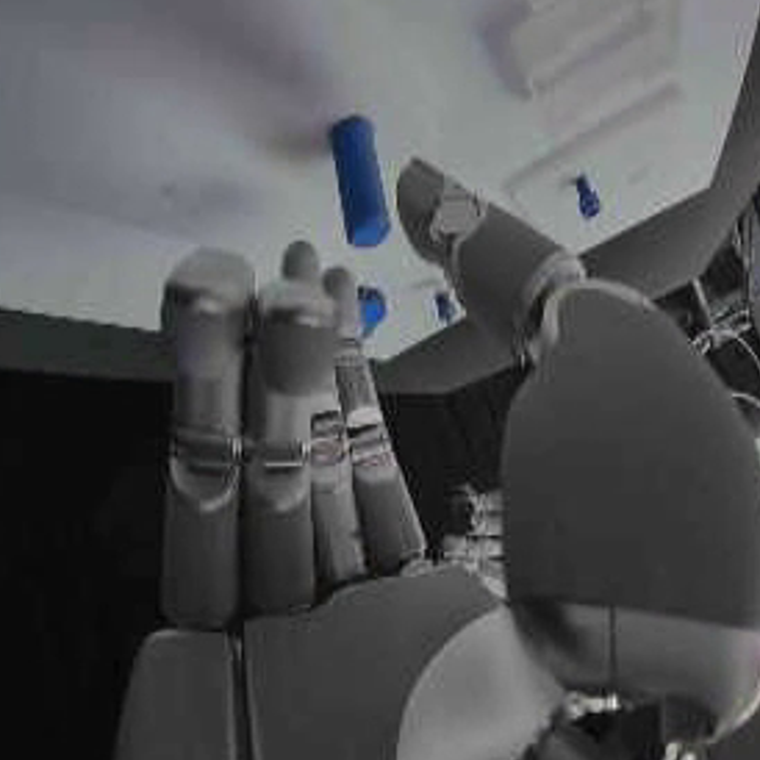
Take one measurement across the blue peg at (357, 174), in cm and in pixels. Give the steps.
Actual size ~ 4.5 cm
Edge pixels: (347, 119), (371, 247)
Size in the image = sqrt((371 - 347)**2 + (247 - 119)**2) = 130 px
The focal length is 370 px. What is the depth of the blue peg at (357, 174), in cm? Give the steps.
Depth = focal length * actual size / size in the image = 370 * 4.5 / 130 = 12.8 cm
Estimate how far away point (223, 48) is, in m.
0.094
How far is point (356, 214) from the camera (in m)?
0.128
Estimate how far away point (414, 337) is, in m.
0.409
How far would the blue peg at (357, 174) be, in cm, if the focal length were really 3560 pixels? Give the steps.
Depth = focal length * actual size / size in the image = 3560 * 4.5 / 130 = 123.2 cm
